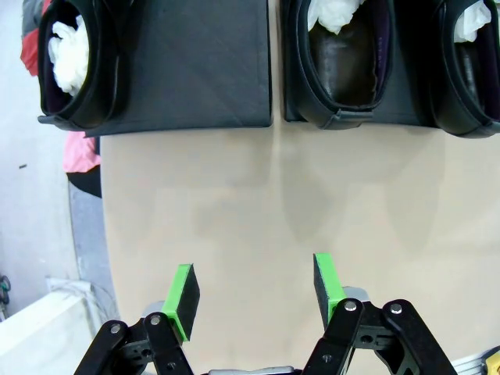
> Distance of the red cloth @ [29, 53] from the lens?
Around 0.533 meters
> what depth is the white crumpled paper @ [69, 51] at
Around 0.194 meters
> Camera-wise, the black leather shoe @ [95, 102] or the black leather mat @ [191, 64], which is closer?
The black leather shoe
